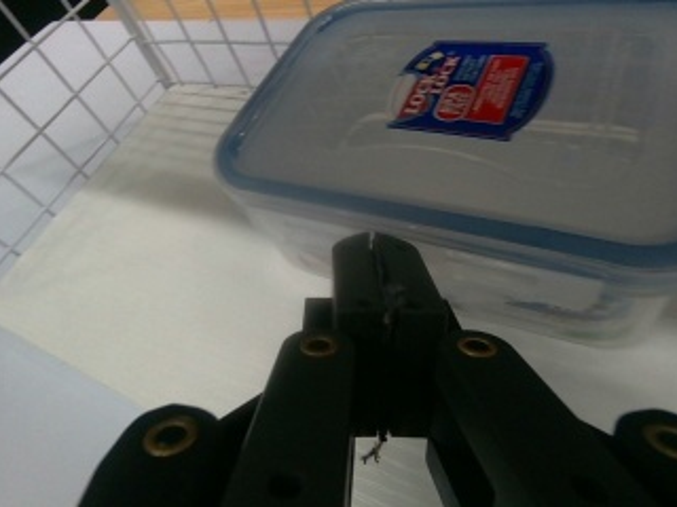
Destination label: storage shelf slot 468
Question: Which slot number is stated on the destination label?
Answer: The destination label states slot 468.

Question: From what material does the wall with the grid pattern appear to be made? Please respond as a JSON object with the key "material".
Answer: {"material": "metal wire"}

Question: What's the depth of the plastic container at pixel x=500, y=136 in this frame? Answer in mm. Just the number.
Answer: 101

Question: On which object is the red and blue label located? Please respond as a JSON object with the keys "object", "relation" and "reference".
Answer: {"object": "red and blue label", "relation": "on", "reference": "lid of the clear food storage box"}

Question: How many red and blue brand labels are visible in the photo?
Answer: There is one red and blue brand label visible.

